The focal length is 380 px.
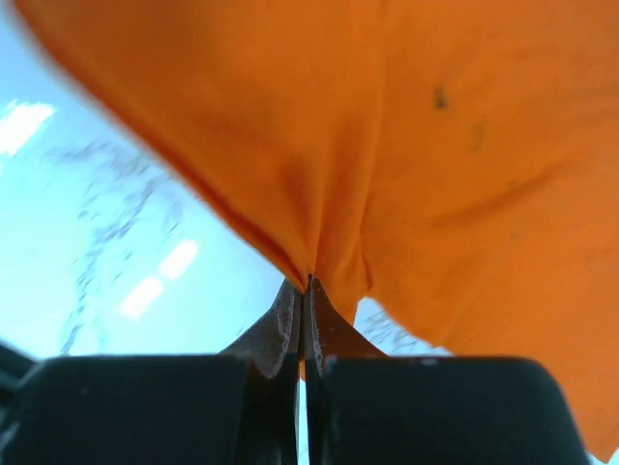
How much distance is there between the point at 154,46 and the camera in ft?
0.531

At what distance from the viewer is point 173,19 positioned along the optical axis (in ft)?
0.524

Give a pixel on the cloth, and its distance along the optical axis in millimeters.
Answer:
(387, 145), 203 millimeters

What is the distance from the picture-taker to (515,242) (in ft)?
0.807

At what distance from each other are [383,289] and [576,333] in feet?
0.591

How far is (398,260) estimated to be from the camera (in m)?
0.226

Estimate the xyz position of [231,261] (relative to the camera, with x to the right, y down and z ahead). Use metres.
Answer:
(-0.041, 0.015, 0.204)

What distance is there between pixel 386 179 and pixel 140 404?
192mm

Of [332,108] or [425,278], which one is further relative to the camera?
[425,278]

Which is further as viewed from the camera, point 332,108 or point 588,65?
point 588,65

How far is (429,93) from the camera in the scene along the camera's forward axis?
0.652 feet

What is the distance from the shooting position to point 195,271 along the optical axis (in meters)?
0.201

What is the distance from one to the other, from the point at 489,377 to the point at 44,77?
192mm

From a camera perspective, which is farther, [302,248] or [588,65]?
[588,65]

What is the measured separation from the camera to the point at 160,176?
7.11 inches

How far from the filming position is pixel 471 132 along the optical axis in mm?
212

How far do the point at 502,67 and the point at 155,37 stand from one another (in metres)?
0.177

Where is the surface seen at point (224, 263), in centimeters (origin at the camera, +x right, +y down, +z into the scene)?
(-4.5, 1.6, 20.4)
